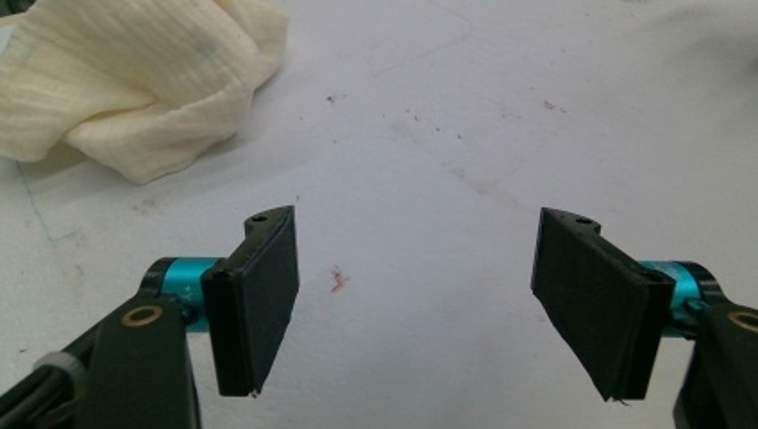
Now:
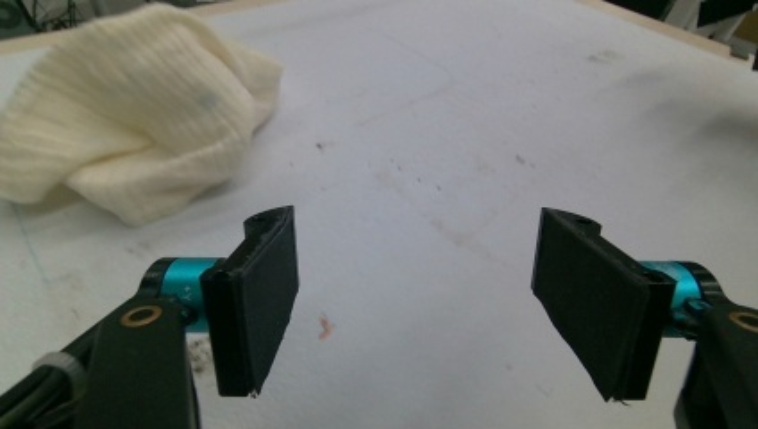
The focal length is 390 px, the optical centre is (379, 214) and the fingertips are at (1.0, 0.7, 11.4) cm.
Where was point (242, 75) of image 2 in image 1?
[244, 23]
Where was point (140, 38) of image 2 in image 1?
out of view
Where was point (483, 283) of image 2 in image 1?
[510, 232]
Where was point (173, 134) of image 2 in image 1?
[173, 86]
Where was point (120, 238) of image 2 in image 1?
[124, 196]
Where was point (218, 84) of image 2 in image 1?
[217, 29]
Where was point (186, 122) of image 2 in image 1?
[186, 72]
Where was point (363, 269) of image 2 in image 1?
[379, 220]
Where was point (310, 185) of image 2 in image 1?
[321, 137]
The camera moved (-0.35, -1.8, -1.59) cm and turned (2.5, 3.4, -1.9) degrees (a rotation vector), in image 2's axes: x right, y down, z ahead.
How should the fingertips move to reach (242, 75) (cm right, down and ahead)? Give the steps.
Same point in image 1: (244, 23)
Lens distortion: small
Without the rotation = (244, 23) rotated by (-2.5, -3.4, 1.9) degrees = (227, 35)
Parallax in y = 35 - 75 = -40 px
Pixels from centre = 35 - 214 = -179 px
Depth = (focal length × move down - pixels from centre × move ahead) / parallax = (390 × (-1.8) - (-179) × (-1.59)) / (-40) = (-702 - 284.61) / (-40) = -986.61 / (-40) = 24.7 cm
Right of the camera ≈ -8.8 cm
Down from the camera ≈ -8.9 cm
Offset = (right, down, depth) - fingertips = (-8.8, -8.9, 24.7) - (1.0, 0.7, 11.4) = (-9.8, -9.6, 13.3) cm
Between the fingers? no
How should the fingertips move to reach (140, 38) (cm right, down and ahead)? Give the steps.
Same point in image 1: out of view, so can't triangulate
Estimated depth ≈ 20.3 cm
Right of the camera ≈ -12.6 cm
Down from the camera ≈ -9.3 cm
Offset = (right, down, depth) - fingertips = (-12.6, -9.3, 20.3) - (1.0, 0.7, 11.4) = (-13.6, -10.0, 8.9) cm
Between the fingers? no
